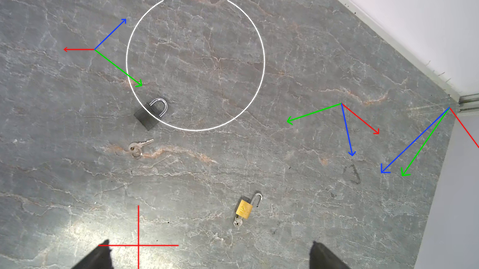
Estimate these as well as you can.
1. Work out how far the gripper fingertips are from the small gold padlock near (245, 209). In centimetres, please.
27.6 cm
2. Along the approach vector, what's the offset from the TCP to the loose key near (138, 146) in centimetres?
22.3 cm
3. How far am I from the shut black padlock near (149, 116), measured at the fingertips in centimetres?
25.8 cm
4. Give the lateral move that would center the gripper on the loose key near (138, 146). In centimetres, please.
Left 10.8 cm
